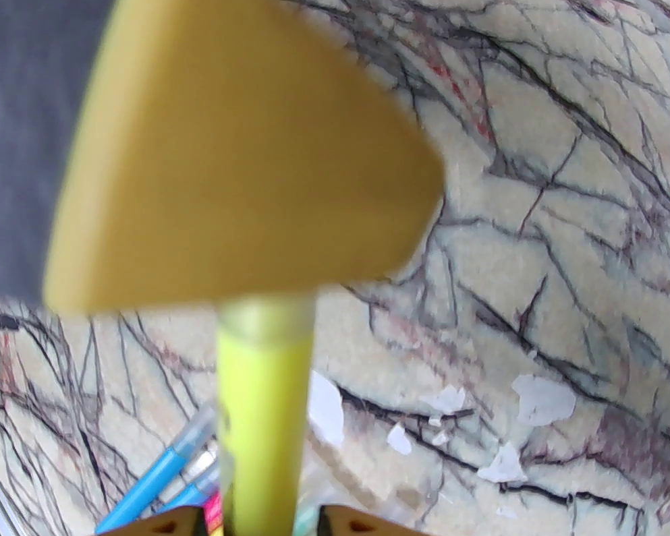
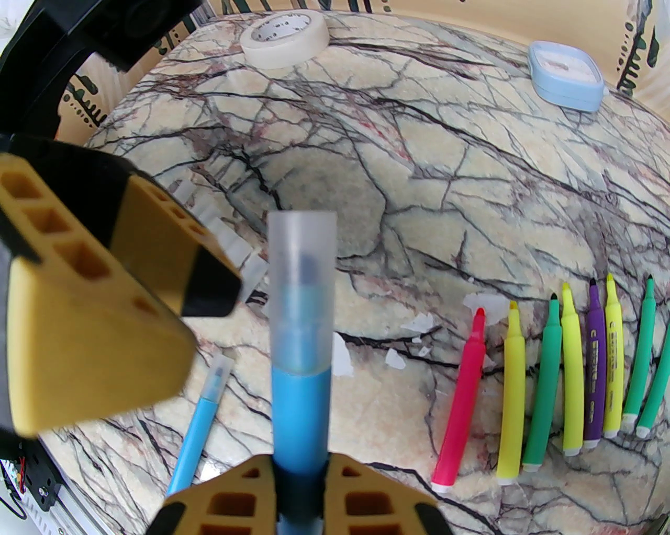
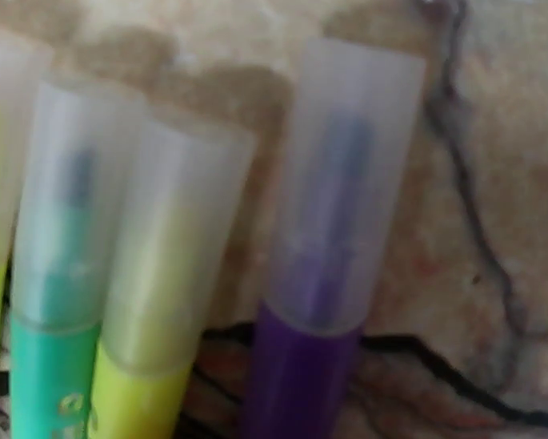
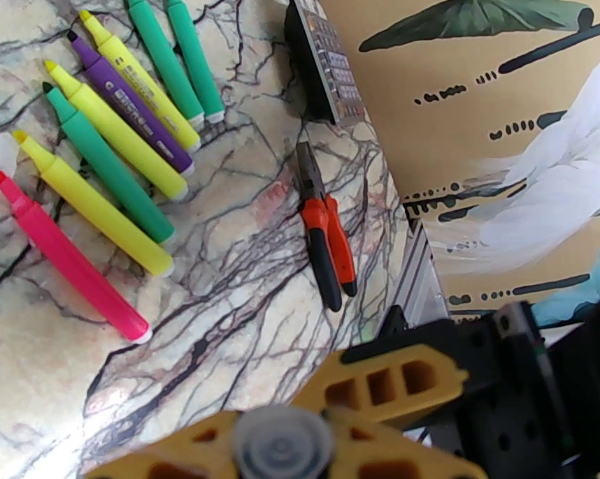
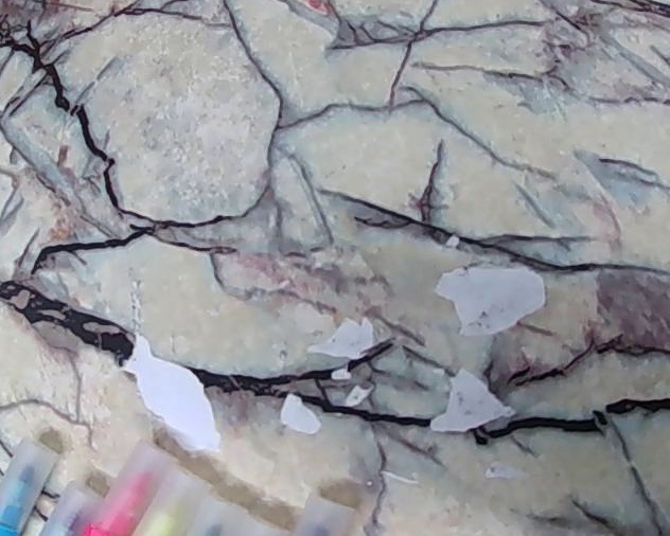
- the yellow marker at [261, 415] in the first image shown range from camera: 2.7 in
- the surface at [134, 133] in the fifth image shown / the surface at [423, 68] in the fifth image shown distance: 4.8 in
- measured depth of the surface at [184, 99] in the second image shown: 16.3 in
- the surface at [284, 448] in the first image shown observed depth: 2.8 in
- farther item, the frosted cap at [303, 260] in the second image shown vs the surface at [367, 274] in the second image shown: The surface at [367, 274] in the second image shown
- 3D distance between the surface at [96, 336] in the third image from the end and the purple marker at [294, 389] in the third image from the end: 1.2 in
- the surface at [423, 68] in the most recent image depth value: 10.6 in
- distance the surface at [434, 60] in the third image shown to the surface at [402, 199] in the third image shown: 0.8 in
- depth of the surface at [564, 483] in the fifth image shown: 8.2 in
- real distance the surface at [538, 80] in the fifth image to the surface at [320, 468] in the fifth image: 6.3 in
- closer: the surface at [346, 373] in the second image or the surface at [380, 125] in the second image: The surface at [346, 373] in the second image
